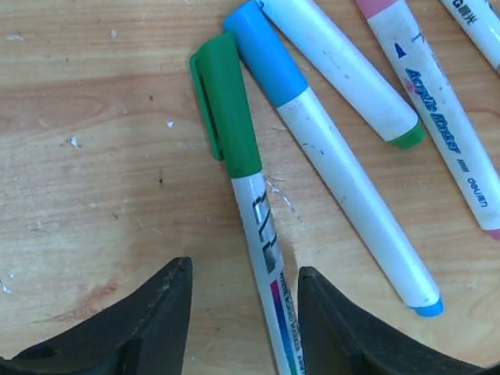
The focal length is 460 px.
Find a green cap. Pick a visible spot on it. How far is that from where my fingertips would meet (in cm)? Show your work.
Where the fingertips would meet: pixel (242, 274), depth ~ 14.9 cm
Green cap: pixel (215, 64), depth ~ 13.3 cm
Forward = object depth - fingertip depth = 13.3 - 14.9 = -1.6 cm
Right of the fingertips ~ -0.8 cm
Down from the fingertips ~ -6.3 cm
Straight-line distance = sqrt(forward**2 + right**2 + down**2) = sqrt((-1.6)**2 + (-0.8)**2 + (-6.3)**2) = 6.5 cm
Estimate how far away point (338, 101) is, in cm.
15.1
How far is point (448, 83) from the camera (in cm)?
14.5
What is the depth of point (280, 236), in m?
0.156
